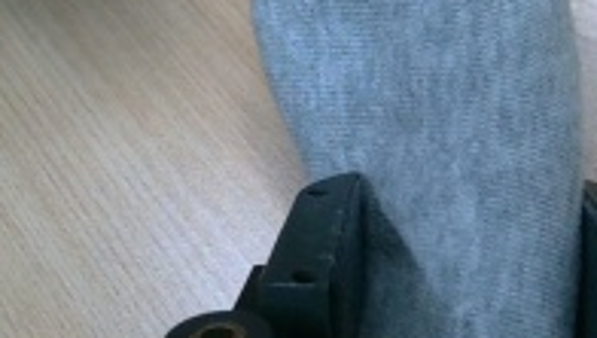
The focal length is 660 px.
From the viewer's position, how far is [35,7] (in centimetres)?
17.8

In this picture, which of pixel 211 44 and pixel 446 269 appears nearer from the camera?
pixel 446 269

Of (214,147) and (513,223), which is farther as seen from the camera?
(214,147)

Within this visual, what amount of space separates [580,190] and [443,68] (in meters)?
0.025

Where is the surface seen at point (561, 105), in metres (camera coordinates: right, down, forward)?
(0.034, -0.008, 0.082)

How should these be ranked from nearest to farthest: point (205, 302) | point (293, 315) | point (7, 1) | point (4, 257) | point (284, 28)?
point (293, 315), point (284, 28), point (205, 302), point (4, 257), point (7, 1)

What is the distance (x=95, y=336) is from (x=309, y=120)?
0.076m

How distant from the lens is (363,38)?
0.294ft

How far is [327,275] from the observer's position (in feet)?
0.231

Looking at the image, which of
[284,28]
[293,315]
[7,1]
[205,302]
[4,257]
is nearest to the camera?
[293,315]

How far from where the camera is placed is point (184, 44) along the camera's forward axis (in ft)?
0.518

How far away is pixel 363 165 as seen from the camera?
91mm

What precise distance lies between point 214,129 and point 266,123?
12 millimetres

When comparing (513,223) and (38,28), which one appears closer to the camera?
(513,223)

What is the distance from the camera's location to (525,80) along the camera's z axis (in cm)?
8.0

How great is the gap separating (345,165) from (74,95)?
94 mm

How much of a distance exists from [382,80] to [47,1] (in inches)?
4.66

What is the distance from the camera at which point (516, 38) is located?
80mm

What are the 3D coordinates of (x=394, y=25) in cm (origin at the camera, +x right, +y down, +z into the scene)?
(1.3, -1.9, 8.7)

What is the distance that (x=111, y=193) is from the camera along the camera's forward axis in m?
0.153

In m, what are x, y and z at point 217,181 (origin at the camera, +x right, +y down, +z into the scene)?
(-0.016, 0.003, 0.144)

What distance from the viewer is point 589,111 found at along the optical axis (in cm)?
11.8

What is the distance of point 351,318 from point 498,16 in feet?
0.136
